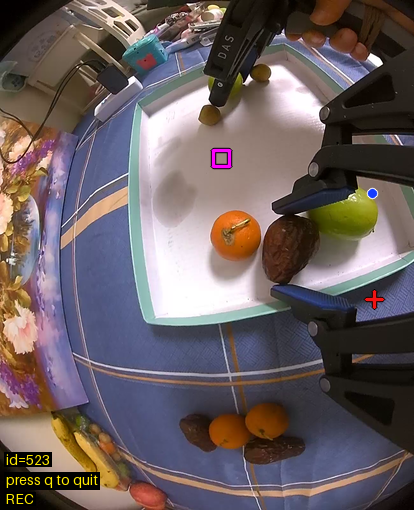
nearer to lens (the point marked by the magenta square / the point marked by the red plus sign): point marked by the red plus sign
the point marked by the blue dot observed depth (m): 0.123
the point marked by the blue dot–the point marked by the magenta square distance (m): 0.142
